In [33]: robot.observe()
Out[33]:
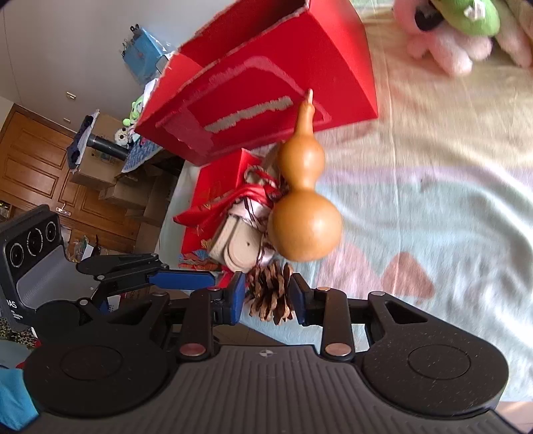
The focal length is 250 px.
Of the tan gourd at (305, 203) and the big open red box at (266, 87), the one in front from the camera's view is the tan gourd.
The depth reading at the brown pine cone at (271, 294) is 189 mm.
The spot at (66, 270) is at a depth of 166 mm.
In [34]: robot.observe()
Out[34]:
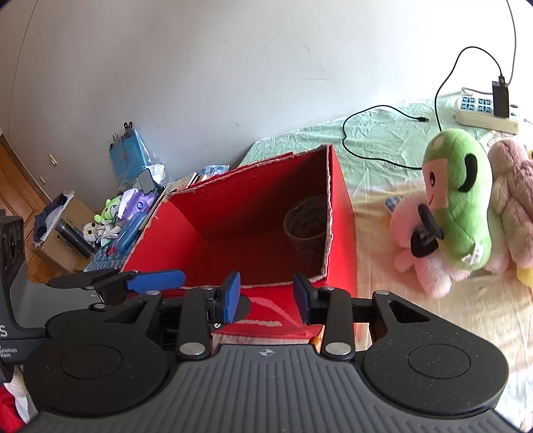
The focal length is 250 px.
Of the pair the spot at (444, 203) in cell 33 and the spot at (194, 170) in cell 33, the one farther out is the spot at (194, 170) in cell 33.
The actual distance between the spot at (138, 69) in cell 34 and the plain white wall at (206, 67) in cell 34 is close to 279 mm.
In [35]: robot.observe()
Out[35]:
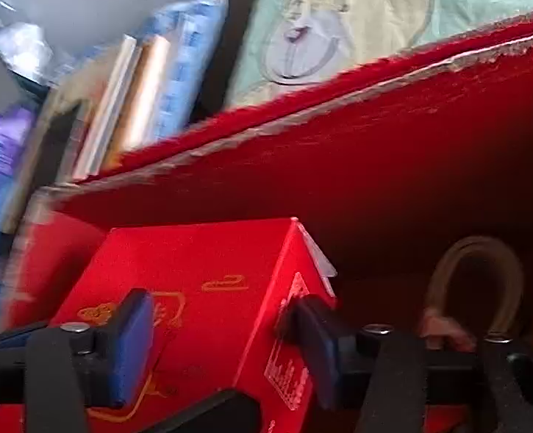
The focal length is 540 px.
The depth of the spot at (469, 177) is 186 mm.
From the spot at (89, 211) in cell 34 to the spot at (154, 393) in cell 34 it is 1429 mm.
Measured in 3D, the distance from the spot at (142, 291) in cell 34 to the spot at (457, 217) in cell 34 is 286 mm.
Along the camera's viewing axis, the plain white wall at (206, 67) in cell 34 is 627 mm out.
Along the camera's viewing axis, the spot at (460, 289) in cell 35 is 220 mm out.
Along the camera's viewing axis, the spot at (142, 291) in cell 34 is 196 mm out.
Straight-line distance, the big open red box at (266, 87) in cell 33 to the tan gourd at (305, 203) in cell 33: 116 mm.
